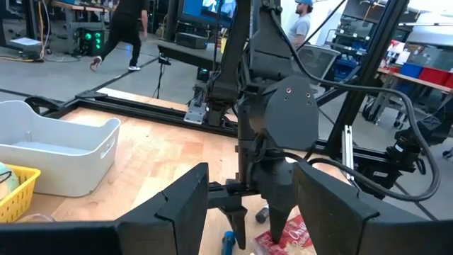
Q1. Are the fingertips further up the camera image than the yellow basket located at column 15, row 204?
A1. Yes

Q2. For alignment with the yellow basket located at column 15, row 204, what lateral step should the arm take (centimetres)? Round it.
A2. Left 26 centimetres

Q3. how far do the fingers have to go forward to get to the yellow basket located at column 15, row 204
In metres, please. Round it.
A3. 0.13 metres

